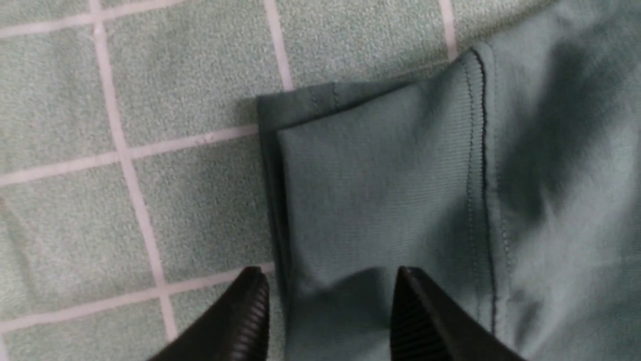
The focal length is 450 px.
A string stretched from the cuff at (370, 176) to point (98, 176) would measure 8 cm.
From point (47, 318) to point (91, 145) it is 5 cm.
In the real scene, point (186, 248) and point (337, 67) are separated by 7 cm, point to point.
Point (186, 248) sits 13 cm from the camera.
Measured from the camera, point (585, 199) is 12 cm away.
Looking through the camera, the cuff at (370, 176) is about 12 cm away.
